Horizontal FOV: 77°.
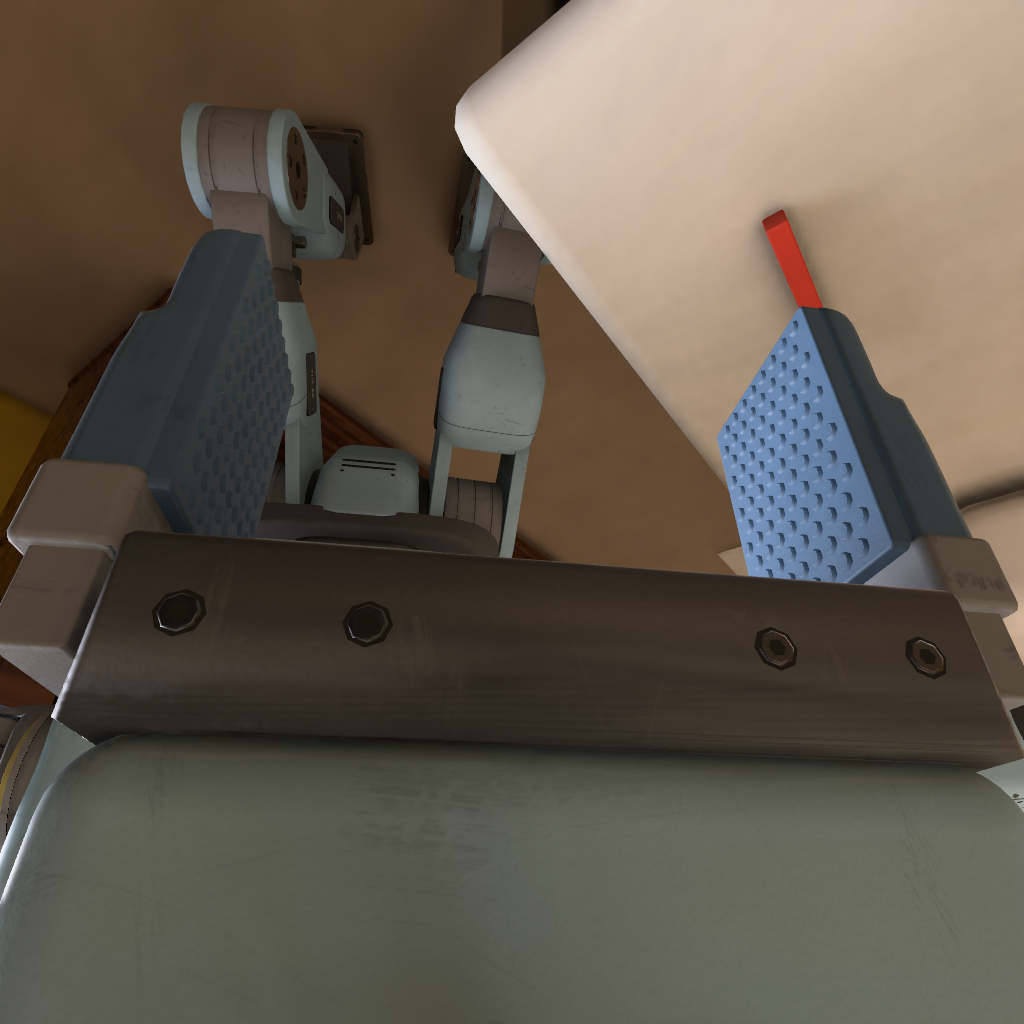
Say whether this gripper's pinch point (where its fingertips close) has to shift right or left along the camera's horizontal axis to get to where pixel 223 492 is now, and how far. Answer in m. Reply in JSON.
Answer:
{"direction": "left", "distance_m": 0.046}

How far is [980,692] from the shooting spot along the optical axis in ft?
0.228

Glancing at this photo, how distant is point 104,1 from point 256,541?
4.640 feet

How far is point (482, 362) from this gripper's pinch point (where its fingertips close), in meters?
0.713

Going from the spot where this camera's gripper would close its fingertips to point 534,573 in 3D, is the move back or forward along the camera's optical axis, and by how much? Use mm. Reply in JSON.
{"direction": "back", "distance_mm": 58}

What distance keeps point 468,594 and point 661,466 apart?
203.3 centimetres

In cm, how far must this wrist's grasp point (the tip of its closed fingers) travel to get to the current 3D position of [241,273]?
5.3

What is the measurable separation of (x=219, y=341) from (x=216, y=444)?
15 millimetres

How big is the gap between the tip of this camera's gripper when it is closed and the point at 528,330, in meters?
0.739

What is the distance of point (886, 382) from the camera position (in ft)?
2.236

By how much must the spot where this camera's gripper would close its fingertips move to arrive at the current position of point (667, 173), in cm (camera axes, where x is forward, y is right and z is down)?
(36.8, 11.8, -23.1)

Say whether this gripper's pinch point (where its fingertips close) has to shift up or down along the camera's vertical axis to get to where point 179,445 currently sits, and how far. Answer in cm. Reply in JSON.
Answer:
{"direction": "down", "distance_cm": 2.4}

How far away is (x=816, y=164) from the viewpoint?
49.0 centimetres

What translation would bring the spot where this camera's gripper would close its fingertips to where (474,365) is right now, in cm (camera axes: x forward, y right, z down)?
(69.3, -5.1, -15.6)

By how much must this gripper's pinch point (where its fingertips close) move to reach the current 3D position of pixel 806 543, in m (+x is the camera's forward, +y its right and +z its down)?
(-0.019, 0.047, 0.037)

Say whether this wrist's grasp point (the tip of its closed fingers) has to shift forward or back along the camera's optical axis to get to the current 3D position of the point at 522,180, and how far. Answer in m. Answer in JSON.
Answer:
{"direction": "forward", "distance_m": 0.373}

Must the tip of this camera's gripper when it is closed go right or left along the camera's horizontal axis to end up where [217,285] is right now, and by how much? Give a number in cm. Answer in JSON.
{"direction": "left", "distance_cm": 4.8}

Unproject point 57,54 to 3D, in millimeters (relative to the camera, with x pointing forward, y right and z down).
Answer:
(1089, -776, -781)

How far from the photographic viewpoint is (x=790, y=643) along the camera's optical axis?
0.069 metres

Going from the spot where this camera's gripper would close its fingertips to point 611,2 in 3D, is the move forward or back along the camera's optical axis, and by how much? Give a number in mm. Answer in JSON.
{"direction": "forward", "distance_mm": 285}
